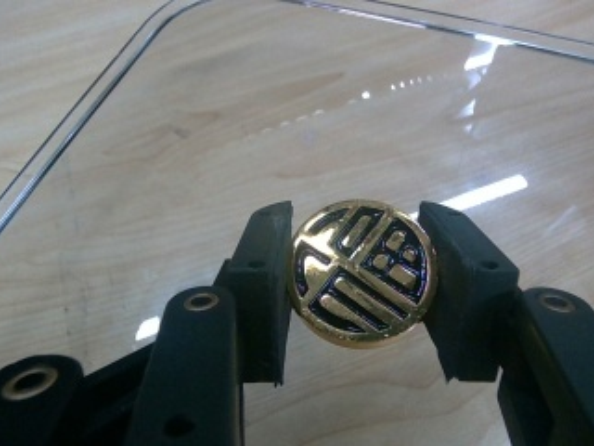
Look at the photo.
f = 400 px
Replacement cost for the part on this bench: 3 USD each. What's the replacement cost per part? 3 USD each
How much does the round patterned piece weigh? The photo can't show its weight, so I can't tell.
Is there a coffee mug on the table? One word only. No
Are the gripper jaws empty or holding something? Holding something
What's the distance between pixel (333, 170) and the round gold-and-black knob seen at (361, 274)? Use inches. 4.3
